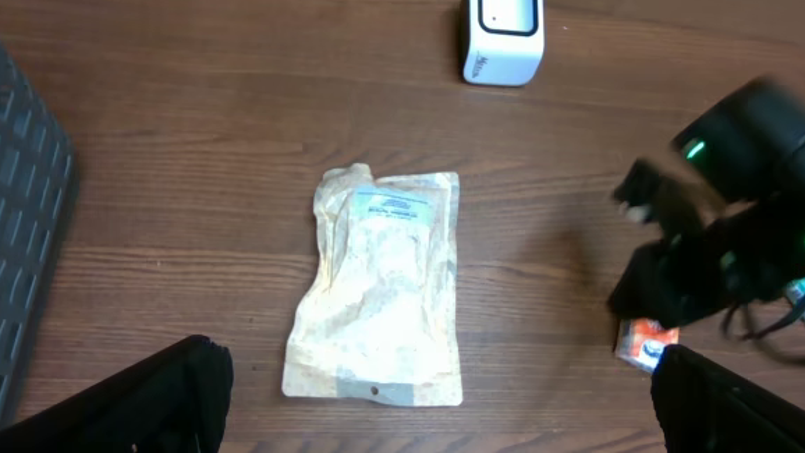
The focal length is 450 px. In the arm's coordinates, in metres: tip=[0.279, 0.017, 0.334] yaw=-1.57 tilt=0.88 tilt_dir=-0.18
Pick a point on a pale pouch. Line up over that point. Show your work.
Pale pouch: at (372, 342)
Where the gripper would land: (357, 386)
Offset right in the image ≈ 0.010 m
Offset up in the image ≈ 0.036 m
Image right, in the arm's axes = (cos(yaw), sin(yaw)) = (cos(-1.57), sin(-1.57)) = (0.001, -1.000)
Image up, in the arm's axes = (-sin(yaw), cos(yaw)) = (1.000, 0.001)
Move = offset right × image right + offset up × image up = 0.010 × (0.001, -1.000) + 0.036 × (1.000, 0.001) = (0.036, -0.010) m
New position = tip + move = (0.279, 0.017) + (0.036, -0.010) = (0.315, 0.007) m
Length of the move = √(0.036² + (-0.010)²) = 0.037 m
Lined up already (within 0.02 m)? 0.037 ≥ 0.02, so no
